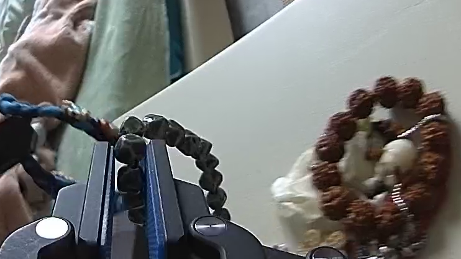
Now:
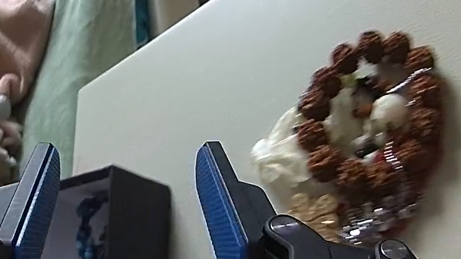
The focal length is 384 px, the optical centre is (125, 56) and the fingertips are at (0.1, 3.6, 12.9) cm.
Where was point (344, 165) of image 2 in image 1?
[353, 205]
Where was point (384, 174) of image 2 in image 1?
[390, 215]
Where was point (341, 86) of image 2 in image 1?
[356, 129]
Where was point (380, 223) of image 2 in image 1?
out of view
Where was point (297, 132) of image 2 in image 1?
[313, 172]
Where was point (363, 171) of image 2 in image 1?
[370, 211]
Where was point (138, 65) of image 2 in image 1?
[170, 100]
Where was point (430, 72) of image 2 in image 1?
[440, 118]
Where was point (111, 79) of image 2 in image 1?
[144, 111]
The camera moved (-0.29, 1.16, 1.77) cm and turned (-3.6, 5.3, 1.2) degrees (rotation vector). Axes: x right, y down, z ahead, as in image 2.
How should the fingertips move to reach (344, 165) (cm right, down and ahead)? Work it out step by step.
Same point in image 1: (353, 205)
Lens distortion: too large to triangulate
Depth by eye ≈ 16.3 cm
Right of the camera ≈ 10.9 cm
Down from the camera ≈ 5.5 cm
From the fingertips = (right, down, depth) - fingertips = (10.9, 5.5, 16.3) - (0.1, 3.6, 12.9) = (10.8, 1.9, 3.4) cm
Would the fingertips close on that exact spot? no
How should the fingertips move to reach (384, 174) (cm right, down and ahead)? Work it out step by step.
Same point in image 1: (390, 215)
Lens distortion: too large to triangulate
Depth by eye ≈ 14.7 cm
Right of the camera ≈ 12.5 cm
Down from the camera ≈ 5.7 cm
From the fingertips = (right, down, depth) - fingertips = (12.5, 5.7, 14.7) - (0.1, 3.6, 12.9) = (12.4, 2.1, 1.8) cm
Would the fingertips close on that exact spot? no
